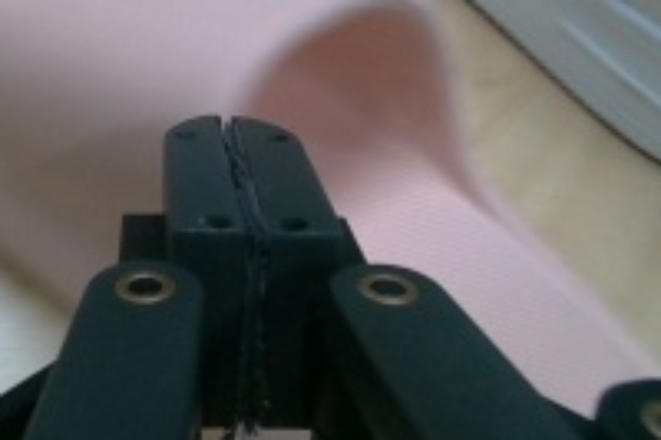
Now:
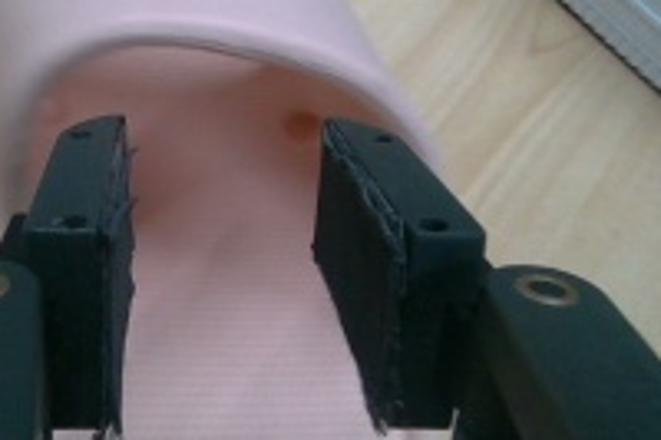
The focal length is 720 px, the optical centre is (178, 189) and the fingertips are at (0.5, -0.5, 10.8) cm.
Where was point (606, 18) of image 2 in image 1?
[551, 51]
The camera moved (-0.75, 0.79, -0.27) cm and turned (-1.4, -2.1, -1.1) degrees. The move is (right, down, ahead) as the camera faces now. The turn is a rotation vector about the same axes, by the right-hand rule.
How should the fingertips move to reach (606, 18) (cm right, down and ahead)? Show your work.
Same point in image 1: (551, 51)
Lens distortion: small, but the parallax is too slight for a reliable depth
Depth ≈ 24.6 cm
Right of the camera ≈ 14.8 cm
Down from the camera ≈ -5.9 cm
Offset = (right, down, depth) − fingertips = (14.8, -5.9, 24.6) − (0.5, -0.5, 10.8) = (14.3, -5.4, 13.8) cm
Is that point where the fingertips would close? no
